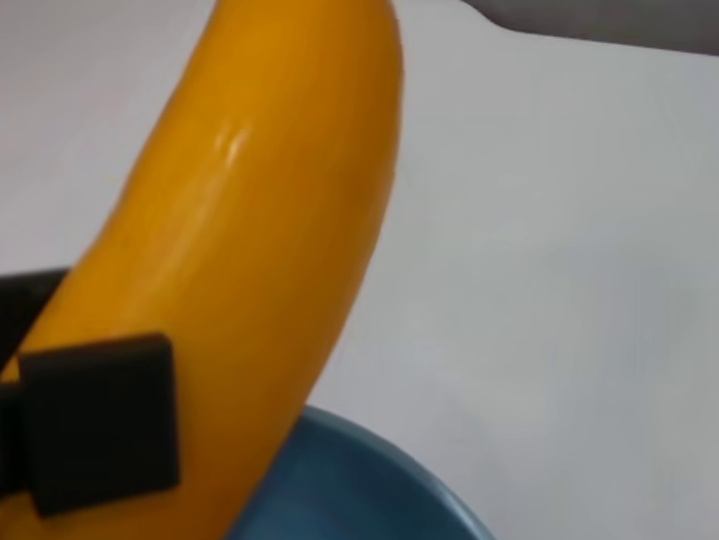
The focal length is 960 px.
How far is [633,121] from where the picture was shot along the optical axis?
46.5cm

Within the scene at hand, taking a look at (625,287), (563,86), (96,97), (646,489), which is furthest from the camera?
(96,97)

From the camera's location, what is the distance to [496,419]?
0.36m

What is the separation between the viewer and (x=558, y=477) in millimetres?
340

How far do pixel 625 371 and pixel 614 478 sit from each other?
4.6cm

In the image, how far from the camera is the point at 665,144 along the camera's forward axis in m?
0.45

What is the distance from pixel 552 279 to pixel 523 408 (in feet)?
0.22

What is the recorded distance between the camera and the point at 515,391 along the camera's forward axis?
0.37 meters

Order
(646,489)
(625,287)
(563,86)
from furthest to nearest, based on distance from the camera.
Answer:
1. (563,86)
2. (625,287)
3. (646,489)

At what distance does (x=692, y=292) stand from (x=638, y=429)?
68 millimetres

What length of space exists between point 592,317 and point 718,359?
1.92 inches

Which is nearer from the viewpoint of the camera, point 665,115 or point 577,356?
point 577,356

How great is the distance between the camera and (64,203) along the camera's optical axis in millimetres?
537

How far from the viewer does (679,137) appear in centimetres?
44.9

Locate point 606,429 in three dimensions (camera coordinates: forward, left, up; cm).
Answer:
(34.9, -8.7, -5.6)

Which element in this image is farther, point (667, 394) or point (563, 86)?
point (563, 86)

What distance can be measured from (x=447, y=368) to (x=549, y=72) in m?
0.20

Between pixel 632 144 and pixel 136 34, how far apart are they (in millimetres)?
369

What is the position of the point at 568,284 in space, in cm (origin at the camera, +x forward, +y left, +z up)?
(40.1, -8.6, -0.6)

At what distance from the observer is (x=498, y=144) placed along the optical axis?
1.571 feet

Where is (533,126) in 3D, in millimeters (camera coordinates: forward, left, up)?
(482, -86, 71)

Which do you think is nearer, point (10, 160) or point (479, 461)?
point (479, 461)

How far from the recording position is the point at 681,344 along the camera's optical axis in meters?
0.37
